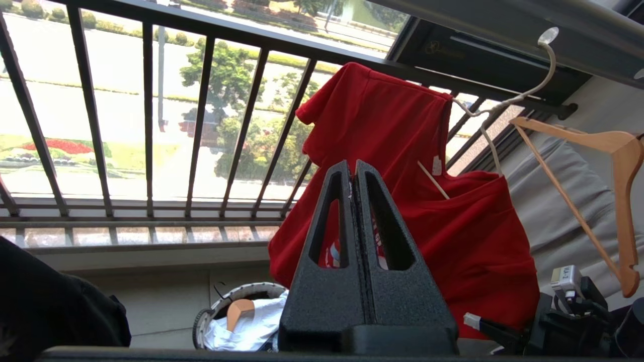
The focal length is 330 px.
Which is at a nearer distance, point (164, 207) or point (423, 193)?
point (423, 193)

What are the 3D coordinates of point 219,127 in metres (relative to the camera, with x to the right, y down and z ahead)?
(-0.332, -0.184, 1.051)

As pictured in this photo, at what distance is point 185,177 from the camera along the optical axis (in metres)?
1.181

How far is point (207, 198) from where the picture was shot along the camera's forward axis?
1297mm

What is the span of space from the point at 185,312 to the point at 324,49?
112.6 cm

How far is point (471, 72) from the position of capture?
3.331 feet

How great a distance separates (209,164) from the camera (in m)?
1.157

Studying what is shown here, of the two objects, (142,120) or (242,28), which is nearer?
(242,28)

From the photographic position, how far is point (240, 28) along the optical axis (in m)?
0.650

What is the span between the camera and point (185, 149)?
1082 millimetres

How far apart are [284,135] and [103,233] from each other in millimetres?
717

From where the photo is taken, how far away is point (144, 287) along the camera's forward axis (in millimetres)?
1289

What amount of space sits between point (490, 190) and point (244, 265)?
1226 millimetres

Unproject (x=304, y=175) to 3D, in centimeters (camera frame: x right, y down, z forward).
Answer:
(-7.3, -3.7, 126.1)

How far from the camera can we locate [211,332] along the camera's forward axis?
3.478 feet

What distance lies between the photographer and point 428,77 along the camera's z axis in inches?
34.95

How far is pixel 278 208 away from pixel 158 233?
478 mm

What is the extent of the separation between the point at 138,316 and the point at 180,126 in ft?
2.479

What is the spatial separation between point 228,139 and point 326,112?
0.611 metres

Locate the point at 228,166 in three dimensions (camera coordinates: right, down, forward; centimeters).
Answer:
(-34.5, -6.8, 118.9)

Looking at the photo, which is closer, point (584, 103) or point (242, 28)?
point (242, 28)
